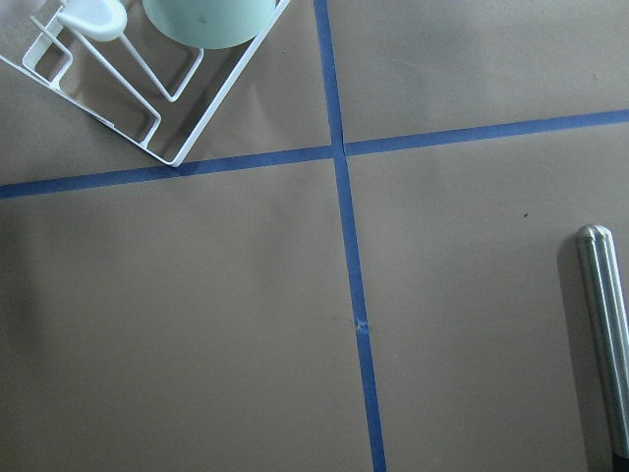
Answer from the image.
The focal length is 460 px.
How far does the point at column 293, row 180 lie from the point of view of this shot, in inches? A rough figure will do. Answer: 14
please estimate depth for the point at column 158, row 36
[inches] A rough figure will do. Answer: 13
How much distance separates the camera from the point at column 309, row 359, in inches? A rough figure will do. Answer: 14
